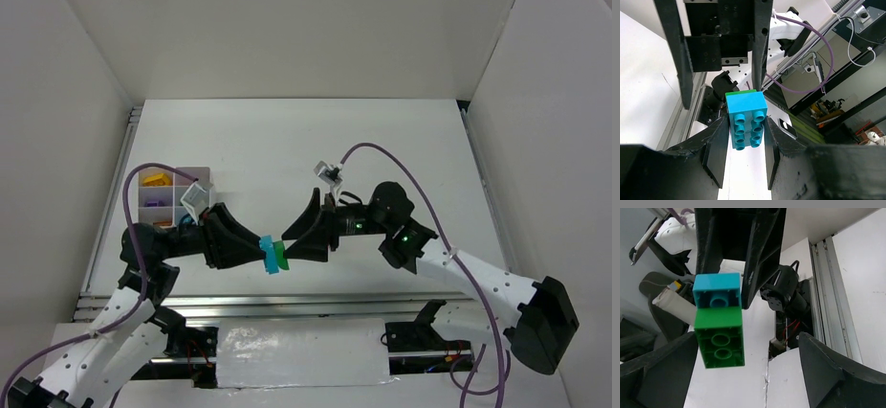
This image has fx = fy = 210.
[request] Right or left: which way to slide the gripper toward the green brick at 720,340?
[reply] left
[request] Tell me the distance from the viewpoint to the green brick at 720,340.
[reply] 0.15 m
